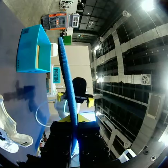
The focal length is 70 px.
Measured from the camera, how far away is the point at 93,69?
311.25 inches

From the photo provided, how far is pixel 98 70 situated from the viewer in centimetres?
738.3

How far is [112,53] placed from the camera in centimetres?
512.0

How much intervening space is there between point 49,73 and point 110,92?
523.6 centimetres

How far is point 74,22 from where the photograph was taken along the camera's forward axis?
214.0 cm

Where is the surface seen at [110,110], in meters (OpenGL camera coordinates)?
(2.265, -2.157, -5.602)

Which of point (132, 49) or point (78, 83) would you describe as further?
point (132, 49)

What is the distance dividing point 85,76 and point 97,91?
521.3 cm

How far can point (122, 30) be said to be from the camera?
151.01 inches

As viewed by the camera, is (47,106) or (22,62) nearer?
(22,62)

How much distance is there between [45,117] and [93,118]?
5.277ft

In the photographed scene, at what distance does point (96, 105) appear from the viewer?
7549mm

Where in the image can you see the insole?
(66, 76)

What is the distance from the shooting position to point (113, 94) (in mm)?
5524

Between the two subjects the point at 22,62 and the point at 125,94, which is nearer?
the point at 22,62

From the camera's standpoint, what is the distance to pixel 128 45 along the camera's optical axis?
3.606 m

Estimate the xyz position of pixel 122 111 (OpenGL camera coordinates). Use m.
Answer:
(2.751, -1.849, -4.432)

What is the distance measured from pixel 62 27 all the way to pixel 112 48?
14.459ft
